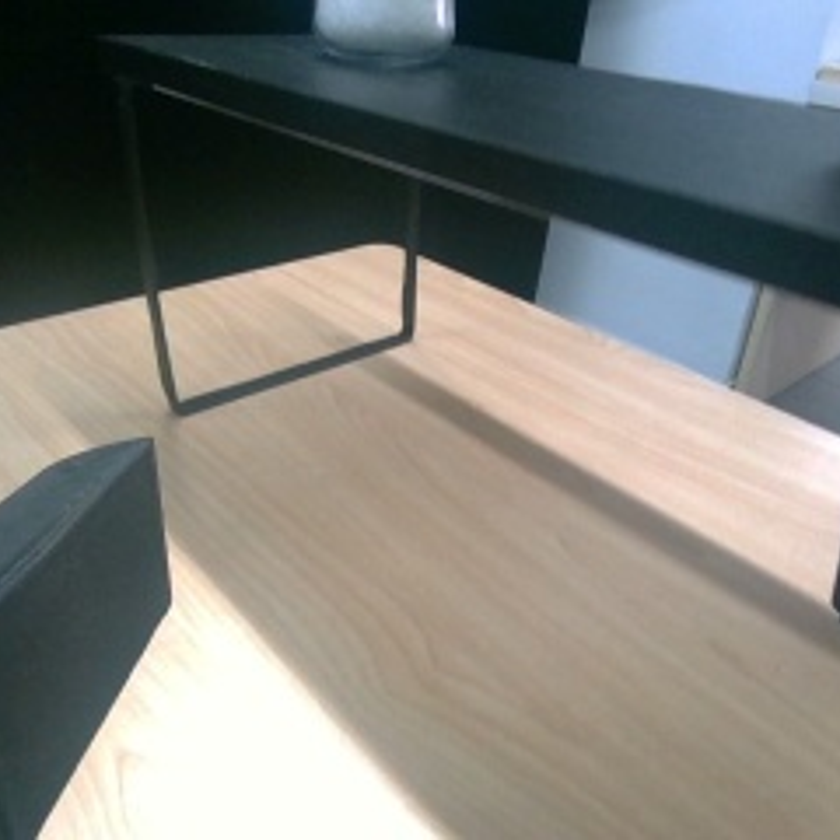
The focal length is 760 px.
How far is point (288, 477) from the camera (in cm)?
53.8
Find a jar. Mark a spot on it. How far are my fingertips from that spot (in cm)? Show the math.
Where the fingertips would meet: at (493, 464), depth ≈ 11.2 cm
Jar: at (365, 36), depth ≈ 40.8 cm
Forward = object depth − fingertip depth = 40.8 − 11.2 = 29.6 cm
Right of the fingertips ≈ -4.5 cm
Down from the fingertips ≈ -21.3 cm
Straight-line distance = √(forward² + right² + down²) = √(29.6² + (-4.5)² + (-21.3)²) = 36.7 cm
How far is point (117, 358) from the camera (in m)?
0.680
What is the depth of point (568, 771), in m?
0.342
